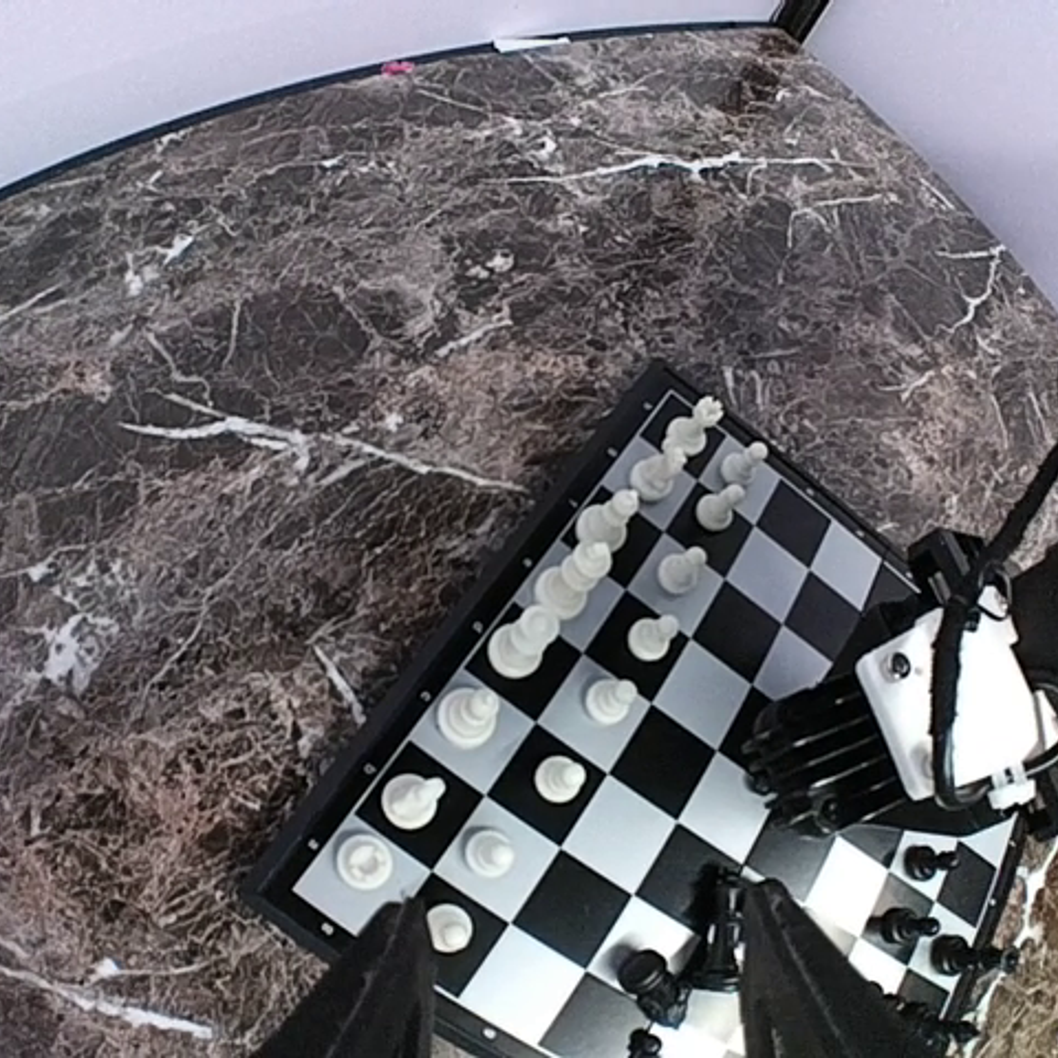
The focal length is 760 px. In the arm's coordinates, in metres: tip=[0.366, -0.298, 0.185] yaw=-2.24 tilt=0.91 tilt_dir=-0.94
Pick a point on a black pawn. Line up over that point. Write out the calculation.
Black pawn: at (644, 975)
Going straight down, the gripper lands at: (426, 894)
Error right in the picture: about 0.068 m
Error up in the picture: about -0.028 m
Picture right, in the arm's axes = (cos(yaw), sin(yaw)) = (cos(-2.24), sin(-2.24)) = (-0.620, -0.784)
Picture up, in the arm's axes = (-sin(yaw), cos(yaw)) = (0.784, -0.620)
Move = error right * picture right + error up * picture up = 0.068 * (-0.620, -0.784) + (-0.028) * (0.784, -0.620) = (-0.064, -0.036) m
New position = tip + move = (0.366, -0.298) + (-0.064, -0.036) = (0.302, -0.334) m
Length of the move = sqrt((-0.064)^2 + (-0.036)^2) = 0.073 m
Already lined up (within 0.02 m)? 0.073 >= 0.02, so no
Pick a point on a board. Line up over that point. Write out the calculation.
Board: at (600, 887)
Going straight down, the gripper lands at: (426, 894)
Error right in the picture: about 0.057 m
Error up in the picture: about 0.003 m
Picture right, in the arm's axes = (cos(yaw), sin(yaw)) = (cos(-2.24), sin(-2.24)) = (-0.620, -0.784)
Picture up, in the arm's axes = (-sin(yaw), cos(yaw)) = (0.784, -0.620)
Move = error right * picture right + error up * picture up = 0.057 * (-0.620, -0.784) + 0.003 * (0.784, -0.620) = (-0.033, -0.047) m
New position = tip + move = (0.366, -0.298) + (-0.033, -0.047) = (0.333, -0.345) m
Length of the move = sqrt((-0.033)^2 + (-0.047)^2) = 0.057 m
Already lined up (within 0.02 m)? 0.057 >= 0.02, so no
